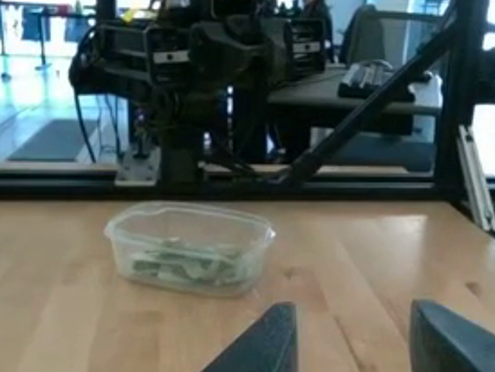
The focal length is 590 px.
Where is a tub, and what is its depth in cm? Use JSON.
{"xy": [190, 248], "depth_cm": 50.6}
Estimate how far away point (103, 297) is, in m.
0.50
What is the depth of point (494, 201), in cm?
79.8
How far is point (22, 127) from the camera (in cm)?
440.3
